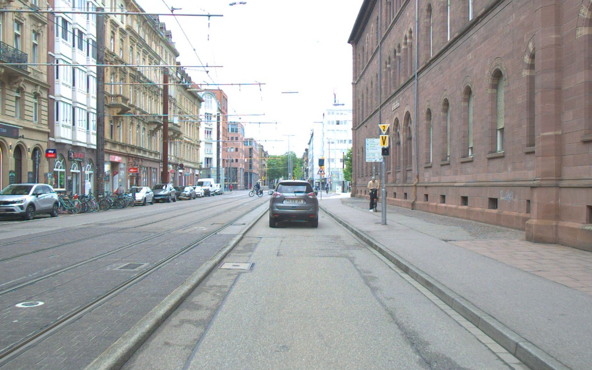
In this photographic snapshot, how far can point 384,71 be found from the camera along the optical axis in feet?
136

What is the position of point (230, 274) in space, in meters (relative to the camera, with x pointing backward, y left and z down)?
(-9.48, 1.14, 1.49)

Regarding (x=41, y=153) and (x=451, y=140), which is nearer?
(x=451, y=140)

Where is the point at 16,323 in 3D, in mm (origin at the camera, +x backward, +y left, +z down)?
(-5603, 2863, 1354)

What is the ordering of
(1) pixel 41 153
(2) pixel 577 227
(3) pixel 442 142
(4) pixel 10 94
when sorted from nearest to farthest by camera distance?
(2) pixel 577 227 < (3) pixel 442 142 < (4) pixel 10 94 < (1) pixel 41 153

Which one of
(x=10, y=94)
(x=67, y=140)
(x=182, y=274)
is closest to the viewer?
(x=182, y=274)

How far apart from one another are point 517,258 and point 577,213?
2.78m

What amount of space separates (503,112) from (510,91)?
1395 millimetres

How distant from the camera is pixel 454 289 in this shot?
7621mm

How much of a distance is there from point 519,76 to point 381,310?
1262 centimetres

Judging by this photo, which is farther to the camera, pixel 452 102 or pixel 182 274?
pixel 452 102

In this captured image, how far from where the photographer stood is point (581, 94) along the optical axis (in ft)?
39.4

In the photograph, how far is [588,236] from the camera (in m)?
11.4

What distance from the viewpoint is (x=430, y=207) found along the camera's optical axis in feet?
88.3

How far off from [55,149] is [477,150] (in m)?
28.8

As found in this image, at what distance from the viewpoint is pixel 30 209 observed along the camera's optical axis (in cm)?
2430

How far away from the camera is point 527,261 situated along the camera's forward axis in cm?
1006

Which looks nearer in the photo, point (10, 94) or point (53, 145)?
point (10, 94)

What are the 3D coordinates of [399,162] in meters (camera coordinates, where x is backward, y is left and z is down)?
(-37.80, -7.23, -1.53)

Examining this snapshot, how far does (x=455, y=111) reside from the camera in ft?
76.6

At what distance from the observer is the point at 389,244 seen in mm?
13413

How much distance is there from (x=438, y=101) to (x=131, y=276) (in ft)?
67.6

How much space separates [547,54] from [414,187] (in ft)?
58.2
